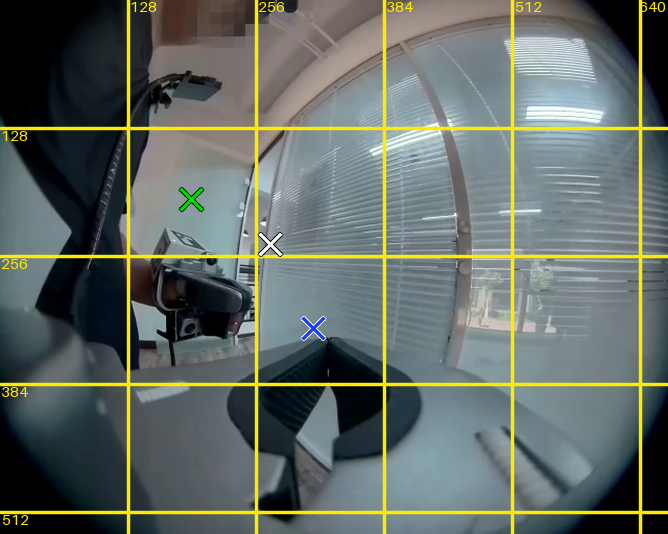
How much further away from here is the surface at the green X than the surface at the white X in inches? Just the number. 13.8
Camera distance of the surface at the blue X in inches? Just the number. 26.9
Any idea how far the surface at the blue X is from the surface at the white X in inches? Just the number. 26.2
